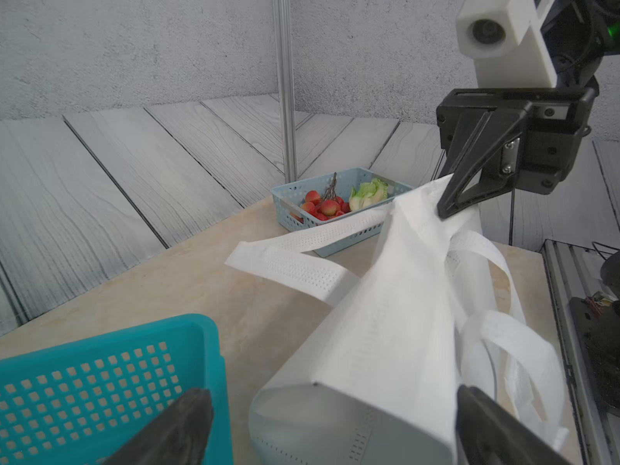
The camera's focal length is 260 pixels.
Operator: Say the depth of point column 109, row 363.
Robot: About 23.6 cm from the camera.
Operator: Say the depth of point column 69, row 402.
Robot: Approximately 23.7 cm.
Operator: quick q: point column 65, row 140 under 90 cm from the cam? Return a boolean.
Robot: True
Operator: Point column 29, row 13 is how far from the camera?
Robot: The depth is 37.5 cm.
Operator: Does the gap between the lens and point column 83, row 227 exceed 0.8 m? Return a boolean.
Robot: False
